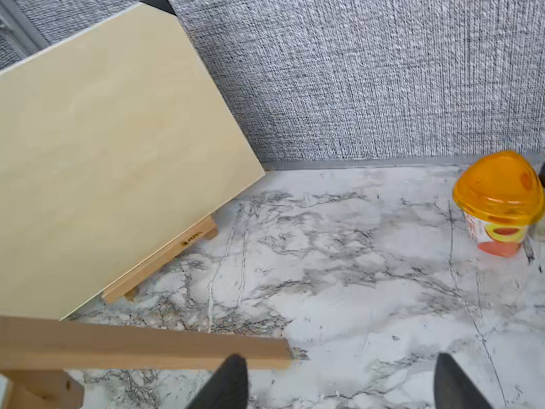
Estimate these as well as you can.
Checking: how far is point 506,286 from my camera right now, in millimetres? 392 millimetres
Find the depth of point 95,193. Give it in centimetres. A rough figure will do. 55 centimetres
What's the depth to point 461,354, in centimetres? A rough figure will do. 37 centimetres
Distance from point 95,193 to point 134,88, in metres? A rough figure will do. 0.16 metres
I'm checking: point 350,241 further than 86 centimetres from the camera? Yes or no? no
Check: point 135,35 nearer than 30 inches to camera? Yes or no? yes
